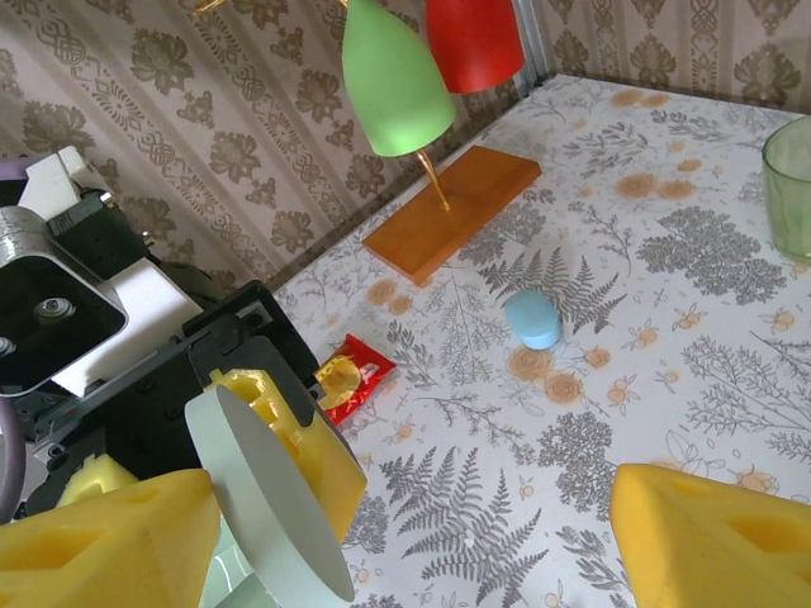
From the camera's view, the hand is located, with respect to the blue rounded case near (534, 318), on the left.
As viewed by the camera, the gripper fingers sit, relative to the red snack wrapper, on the right.
